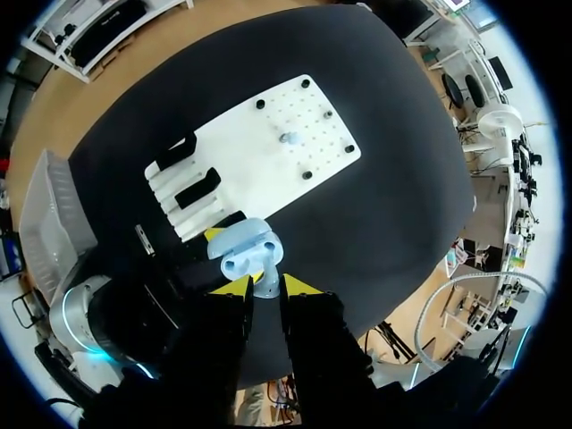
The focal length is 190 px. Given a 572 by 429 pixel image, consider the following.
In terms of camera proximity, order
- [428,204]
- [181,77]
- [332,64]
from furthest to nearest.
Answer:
[428,204]
[332,64]
[181,77]

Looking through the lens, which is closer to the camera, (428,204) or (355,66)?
(355,66)

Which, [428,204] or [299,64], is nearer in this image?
[299,64]

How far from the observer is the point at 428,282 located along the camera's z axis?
30.37 inches

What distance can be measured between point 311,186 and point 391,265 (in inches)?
8.71

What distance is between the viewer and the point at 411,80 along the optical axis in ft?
0.89

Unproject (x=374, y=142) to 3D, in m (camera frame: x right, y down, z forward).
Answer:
(0.168, -0.111, 0.271)

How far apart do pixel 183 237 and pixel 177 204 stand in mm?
48

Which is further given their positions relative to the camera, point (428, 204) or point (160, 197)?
point (428, 204)

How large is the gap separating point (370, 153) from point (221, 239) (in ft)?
0.88

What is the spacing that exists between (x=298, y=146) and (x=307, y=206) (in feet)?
0.28

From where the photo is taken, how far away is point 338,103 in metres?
0.26

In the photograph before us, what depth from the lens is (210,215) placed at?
24.9 cm

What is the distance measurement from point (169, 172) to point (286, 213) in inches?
7.00

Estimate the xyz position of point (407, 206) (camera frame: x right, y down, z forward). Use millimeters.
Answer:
(246, -5, 289)

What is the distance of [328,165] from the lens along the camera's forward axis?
262 mm

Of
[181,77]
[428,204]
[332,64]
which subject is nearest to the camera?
[181,77]

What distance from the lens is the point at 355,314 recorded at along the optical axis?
29.9cm

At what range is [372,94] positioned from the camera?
26.4 cm

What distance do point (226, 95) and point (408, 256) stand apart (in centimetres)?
43.7

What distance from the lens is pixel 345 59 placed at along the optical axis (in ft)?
0.83

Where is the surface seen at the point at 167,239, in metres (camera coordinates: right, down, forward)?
(-0.159, 0.045, 0.249)

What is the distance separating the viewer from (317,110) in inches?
9.95
